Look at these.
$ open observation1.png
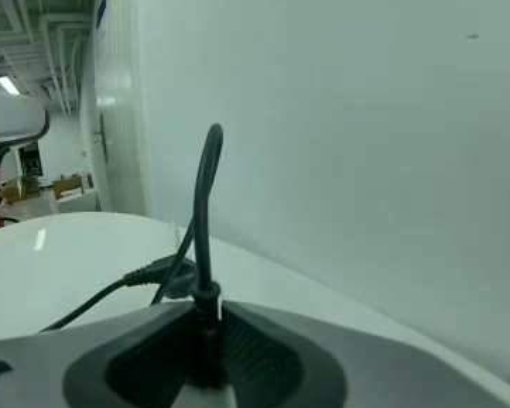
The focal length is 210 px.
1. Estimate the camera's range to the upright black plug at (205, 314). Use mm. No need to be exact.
Approximately 97 mm
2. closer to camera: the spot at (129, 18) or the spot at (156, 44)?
The spot at (156, 44)
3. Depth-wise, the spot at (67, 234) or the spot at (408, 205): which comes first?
The spot at (408, 205)
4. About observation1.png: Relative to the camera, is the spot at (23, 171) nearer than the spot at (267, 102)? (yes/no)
No
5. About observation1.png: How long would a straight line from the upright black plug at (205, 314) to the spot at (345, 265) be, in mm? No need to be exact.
Approximately 166 mm
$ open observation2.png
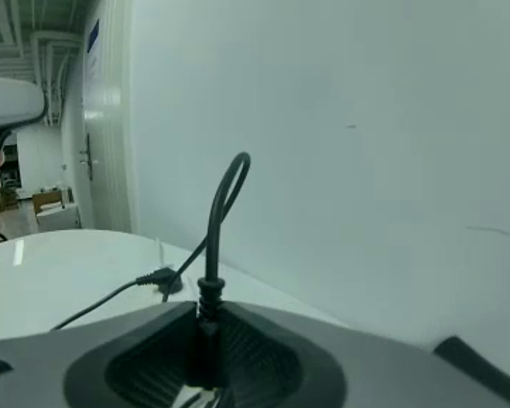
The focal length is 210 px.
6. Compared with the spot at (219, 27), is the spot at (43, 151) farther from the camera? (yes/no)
Yes
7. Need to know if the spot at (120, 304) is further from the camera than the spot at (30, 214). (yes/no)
No
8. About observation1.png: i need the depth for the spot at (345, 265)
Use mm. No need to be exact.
Approximately 215 mm
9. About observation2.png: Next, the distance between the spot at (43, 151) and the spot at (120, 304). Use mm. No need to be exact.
Approximately 4789 mm
